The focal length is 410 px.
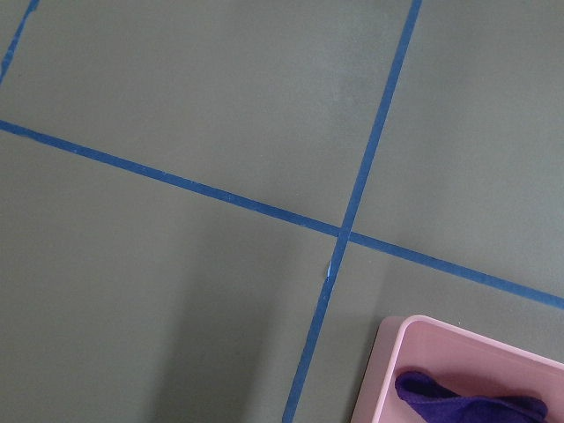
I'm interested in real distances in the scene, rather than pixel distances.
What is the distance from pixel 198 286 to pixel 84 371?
0.428ft

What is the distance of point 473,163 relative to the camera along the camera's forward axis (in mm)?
399

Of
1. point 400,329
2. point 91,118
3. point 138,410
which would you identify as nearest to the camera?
point 400,329

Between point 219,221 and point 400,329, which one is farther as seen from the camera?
point 219,221

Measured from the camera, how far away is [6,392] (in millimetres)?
377

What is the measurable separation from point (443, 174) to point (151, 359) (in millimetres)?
330

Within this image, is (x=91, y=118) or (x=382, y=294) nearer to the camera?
(x=382, y=294)

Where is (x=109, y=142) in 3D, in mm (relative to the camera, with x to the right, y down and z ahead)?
(-175, -69, 412)

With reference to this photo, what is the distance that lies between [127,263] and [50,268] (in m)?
0.075

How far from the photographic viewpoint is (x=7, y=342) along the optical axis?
384mm

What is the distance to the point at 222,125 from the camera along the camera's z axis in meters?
0.412

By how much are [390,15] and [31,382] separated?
0.506 meters

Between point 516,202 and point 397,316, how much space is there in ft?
0.541

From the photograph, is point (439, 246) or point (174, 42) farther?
point (174, 42)

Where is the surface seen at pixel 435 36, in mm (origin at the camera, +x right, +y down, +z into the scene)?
(158, -179, 421)

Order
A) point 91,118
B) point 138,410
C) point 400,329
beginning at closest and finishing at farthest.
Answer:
point 400,329 → point 138,410 → point 91,118

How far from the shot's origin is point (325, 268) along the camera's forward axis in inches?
15.25

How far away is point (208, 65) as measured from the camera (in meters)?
0.422

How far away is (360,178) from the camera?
0.400 meters

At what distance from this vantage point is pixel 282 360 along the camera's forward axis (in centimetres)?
37.6

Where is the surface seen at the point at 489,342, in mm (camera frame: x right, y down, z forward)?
(142, 91, 280)

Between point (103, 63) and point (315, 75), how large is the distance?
221mm

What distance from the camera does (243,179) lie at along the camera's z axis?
40.3cm
